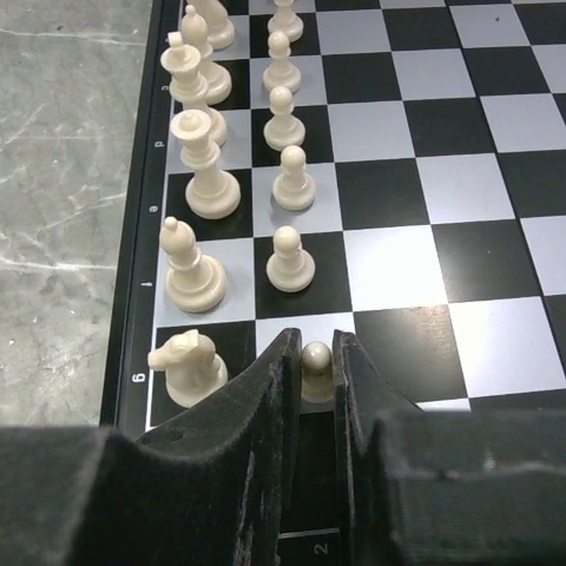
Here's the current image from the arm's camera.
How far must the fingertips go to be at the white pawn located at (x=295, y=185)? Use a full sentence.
The white pawn located at (x=295, y=185) is located 6.0 centimeters from the end effector's fingertips.
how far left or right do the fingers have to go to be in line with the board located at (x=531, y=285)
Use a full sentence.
The sideways correction needed to align the end effector with the board located at (x=531, y=285) is 7.1 centimeters to the right.
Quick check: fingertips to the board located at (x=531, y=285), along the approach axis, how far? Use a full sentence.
In the gripper's forward direction, the gap from the tips to the board located at (x=531, y=285) measures 2.8 centimeters.
